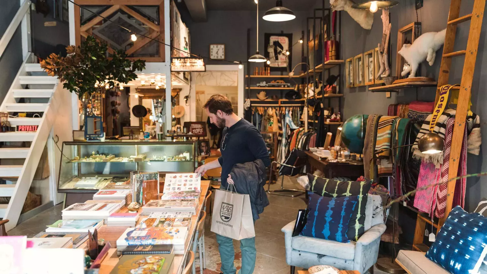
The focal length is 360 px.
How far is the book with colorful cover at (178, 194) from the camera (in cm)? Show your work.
Edge pixels: (162, 195), (199, 195)
True size: about 28.7 cm
Size in the image = 199 - 162 = 37 px
Depth = focal length * true size / size in the image = 360 * 28.7 / 37 = 279.2 cm
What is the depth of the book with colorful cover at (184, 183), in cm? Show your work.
Edge pixels: (164, 183), (200, 181)
True size: about 30.4 cm
Size in the image = sqrt((200 - 164)^2 + (183 - 181)^2) = 36 px
Depth = focal length * true size / size in the image = 360 * 30.4 / 36 = 304.0 cm
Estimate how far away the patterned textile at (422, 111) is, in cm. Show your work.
Edge pixels: (408, 110), (433, 110)
True size: about 26.8 cm
Size in the image = 433 - 408 = 25 px
Depth = focal length * true size / size in the image = 360 * 26.8 / 25 = 385.9 cm
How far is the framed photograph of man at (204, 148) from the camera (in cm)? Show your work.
Edge pixels: (204, 139), (204, 155)
True size: about 28.2 cm
Size in the image = 155 - 139 = 16 px
Depth = focal length * true size / size in the image = 360 * 28.2 / 16 = 634.5 cm
